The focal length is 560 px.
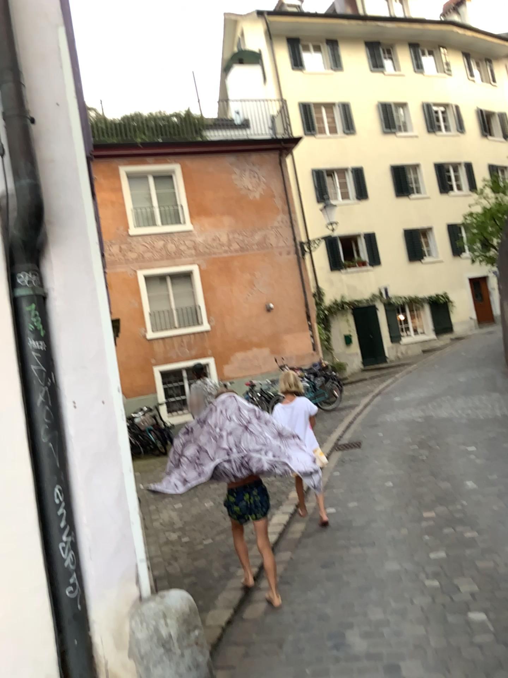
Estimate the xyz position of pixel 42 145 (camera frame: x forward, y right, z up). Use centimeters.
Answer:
(235, -89, 80)

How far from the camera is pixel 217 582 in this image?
12.0 feet

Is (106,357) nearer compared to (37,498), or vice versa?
(37,498)

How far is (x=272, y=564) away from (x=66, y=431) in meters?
2.14

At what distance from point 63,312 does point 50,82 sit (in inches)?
39.3

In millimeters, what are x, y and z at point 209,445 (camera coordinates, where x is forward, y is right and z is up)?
(3252, -266, -624)

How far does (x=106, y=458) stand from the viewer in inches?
91.2

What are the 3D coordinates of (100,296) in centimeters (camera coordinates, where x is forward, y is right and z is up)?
(240, -66, 17)

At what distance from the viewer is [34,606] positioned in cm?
208

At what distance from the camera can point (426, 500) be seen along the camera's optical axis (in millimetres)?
4633

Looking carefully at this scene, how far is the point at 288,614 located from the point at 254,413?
3.73 ft

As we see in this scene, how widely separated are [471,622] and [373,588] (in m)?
0.64

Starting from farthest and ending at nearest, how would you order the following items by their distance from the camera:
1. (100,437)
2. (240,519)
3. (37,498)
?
(240,519)
(100,437)
(37,498)

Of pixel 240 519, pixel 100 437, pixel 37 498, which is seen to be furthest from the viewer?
pixel 240 519

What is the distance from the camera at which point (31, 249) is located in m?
2.24

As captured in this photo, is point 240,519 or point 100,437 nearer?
point 100,437

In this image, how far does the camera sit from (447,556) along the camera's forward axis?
3.54 meters

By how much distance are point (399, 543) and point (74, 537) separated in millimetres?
2459

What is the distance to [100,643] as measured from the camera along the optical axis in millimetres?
2191

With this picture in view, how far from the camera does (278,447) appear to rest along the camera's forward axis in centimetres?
325

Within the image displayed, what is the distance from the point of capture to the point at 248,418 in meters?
3.36

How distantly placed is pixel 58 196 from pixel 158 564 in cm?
291
